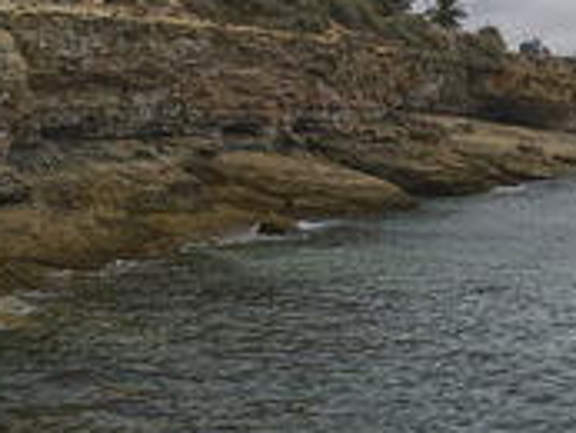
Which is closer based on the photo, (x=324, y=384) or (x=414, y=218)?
(x=324, y=384)

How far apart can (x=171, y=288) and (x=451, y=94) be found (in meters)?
39.8

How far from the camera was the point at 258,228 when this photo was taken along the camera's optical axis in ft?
116

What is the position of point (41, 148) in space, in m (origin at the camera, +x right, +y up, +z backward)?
(-6.89, 1.97, -31.61)

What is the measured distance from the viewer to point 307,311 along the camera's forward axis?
2235 centimetres

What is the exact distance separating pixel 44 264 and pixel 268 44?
18388 millimetres

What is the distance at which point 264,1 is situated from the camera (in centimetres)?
5524

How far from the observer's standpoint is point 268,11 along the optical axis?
55.0 metres

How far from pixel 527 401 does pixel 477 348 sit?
3.49 m

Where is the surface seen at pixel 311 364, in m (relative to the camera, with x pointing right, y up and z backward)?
(0.42, -2.39, -18.07)

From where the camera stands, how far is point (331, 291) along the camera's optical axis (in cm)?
2461

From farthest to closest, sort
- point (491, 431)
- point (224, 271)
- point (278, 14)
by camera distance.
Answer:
point (278, 14), point (224, 271), point (491, 431)

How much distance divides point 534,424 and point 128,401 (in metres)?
5.73

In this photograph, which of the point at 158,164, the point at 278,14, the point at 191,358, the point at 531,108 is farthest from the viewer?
the point at 531,108

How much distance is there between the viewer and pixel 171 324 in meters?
21.2

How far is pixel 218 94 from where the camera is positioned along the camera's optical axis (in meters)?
40.0

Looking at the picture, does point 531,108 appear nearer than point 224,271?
No

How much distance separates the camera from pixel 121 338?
20.1 m

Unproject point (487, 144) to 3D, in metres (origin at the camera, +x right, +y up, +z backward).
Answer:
(10.04, 3.58, -53.90)

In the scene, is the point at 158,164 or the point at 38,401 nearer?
the point at 38,401

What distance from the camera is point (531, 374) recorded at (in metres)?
17.2

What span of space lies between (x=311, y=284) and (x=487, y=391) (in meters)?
9.43

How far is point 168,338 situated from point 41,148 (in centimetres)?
1318
